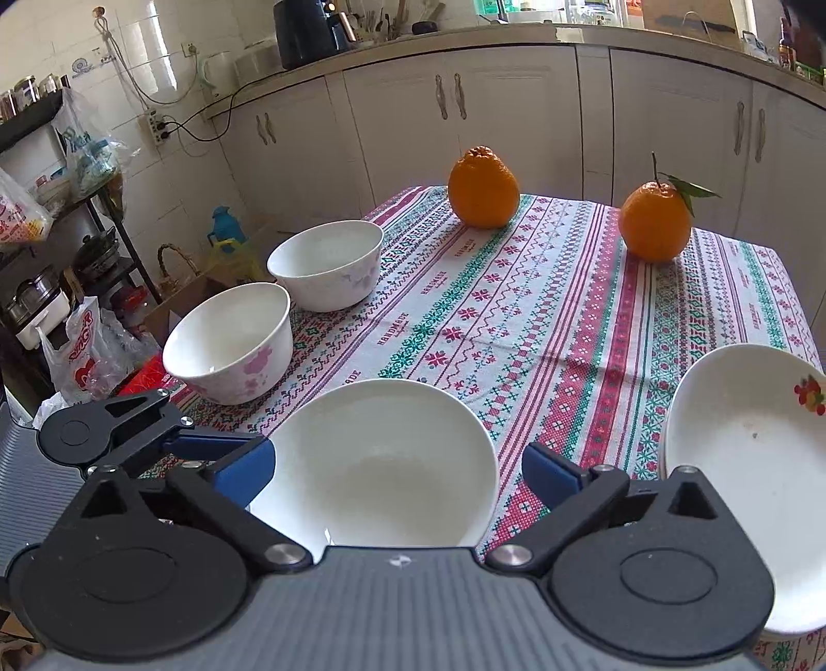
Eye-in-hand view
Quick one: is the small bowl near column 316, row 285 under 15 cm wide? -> yes
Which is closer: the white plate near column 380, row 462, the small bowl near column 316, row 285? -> white plate
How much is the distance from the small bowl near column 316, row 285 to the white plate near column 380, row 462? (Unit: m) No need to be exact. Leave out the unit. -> 0.17
